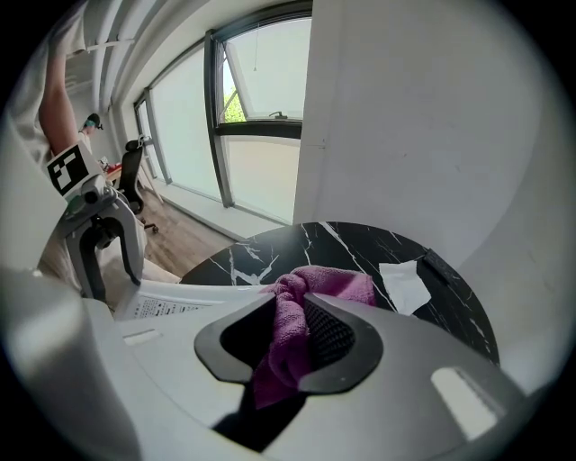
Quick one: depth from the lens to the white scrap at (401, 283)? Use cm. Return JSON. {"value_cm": 21.3}
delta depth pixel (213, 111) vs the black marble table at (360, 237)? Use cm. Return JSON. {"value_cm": 49.5}
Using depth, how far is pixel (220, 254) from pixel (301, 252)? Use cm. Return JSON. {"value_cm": 16.8}
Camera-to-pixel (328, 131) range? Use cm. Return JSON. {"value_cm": 43.8}
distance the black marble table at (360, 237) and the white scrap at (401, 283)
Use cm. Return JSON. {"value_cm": 14.1}
